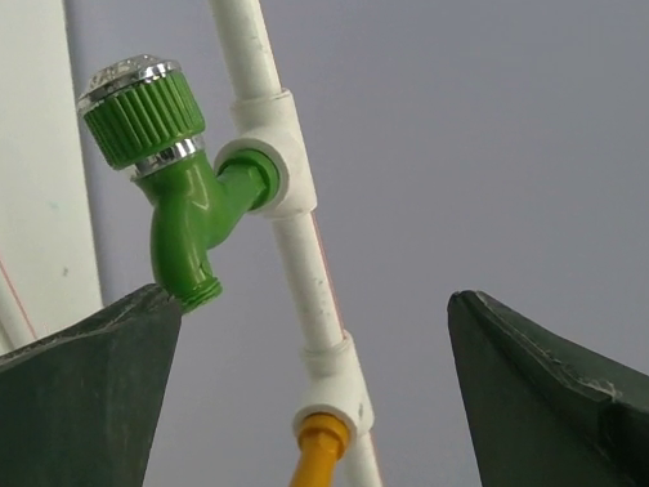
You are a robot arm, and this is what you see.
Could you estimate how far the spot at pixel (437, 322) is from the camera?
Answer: 68.4 cm
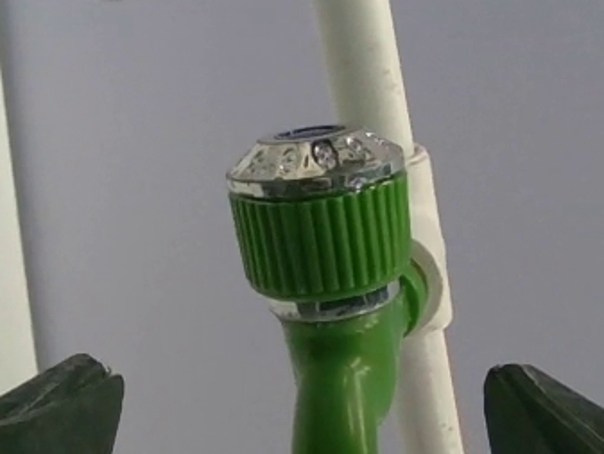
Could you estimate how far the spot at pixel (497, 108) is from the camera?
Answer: 68.9 cm
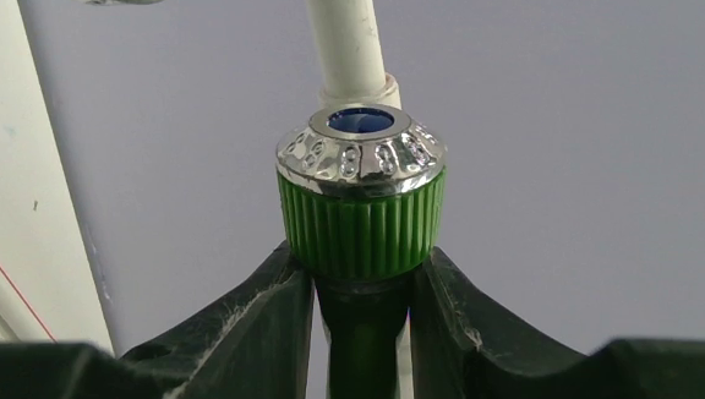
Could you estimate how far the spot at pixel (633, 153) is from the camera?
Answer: 62.7 cm
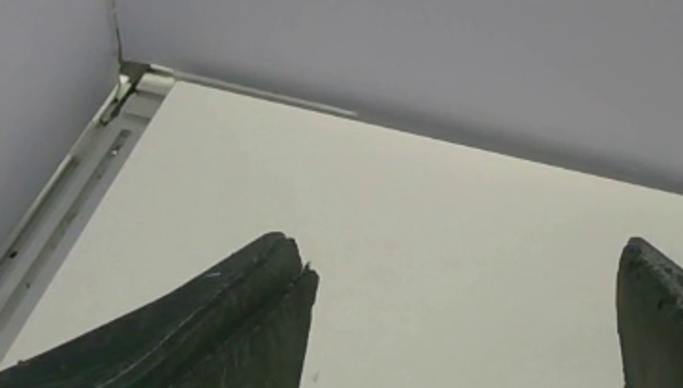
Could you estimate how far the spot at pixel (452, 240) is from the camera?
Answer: 63.6 cm
